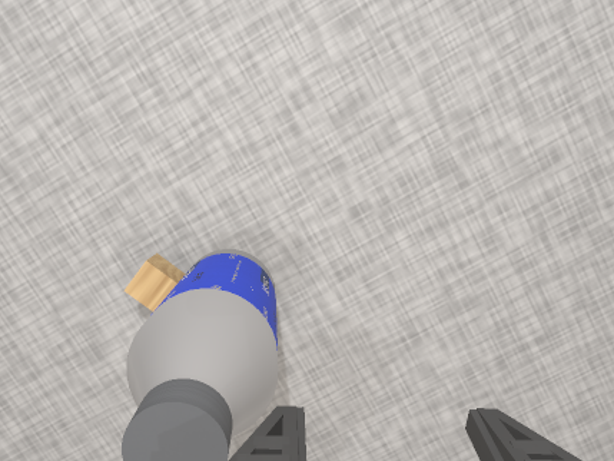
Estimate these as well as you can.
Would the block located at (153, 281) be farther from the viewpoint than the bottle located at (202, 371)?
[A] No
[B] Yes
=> [B] Yes
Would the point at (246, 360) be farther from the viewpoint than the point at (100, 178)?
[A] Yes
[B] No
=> [B] No
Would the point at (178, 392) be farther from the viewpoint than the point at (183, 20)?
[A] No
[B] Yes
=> [A] No
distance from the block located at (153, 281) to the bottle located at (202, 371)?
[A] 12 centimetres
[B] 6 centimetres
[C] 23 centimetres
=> [A] 12 centimetres
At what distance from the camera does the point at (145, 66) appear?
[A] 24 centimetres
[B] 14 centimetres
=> [A] 24 centimetres
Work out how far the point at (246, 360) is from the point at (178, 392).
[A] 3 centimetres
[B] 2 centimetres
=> [A] 3 centimetres
